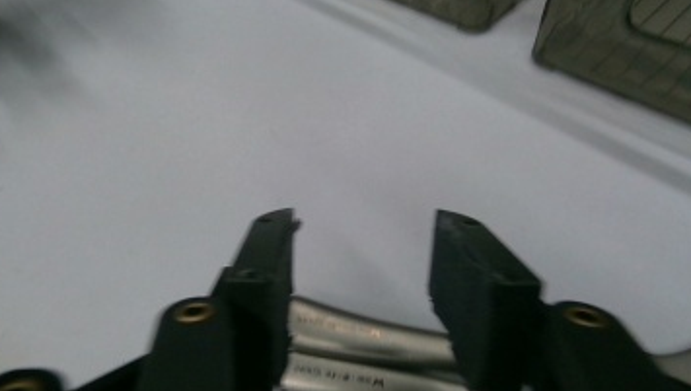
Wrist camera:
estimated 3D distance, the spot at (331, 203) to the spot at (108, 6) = 25.9 centimeters.
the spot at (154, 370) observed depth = 5.4 centimeters.
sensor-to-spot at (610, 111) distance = 19.0 centimeters.
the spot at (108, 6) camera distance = 30.9 centimeters.
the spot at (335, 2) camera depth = 26.8 centimeters.
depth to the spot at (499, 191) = 17.2 centimeters.
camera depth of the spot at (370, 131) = 20.0 centimeters.
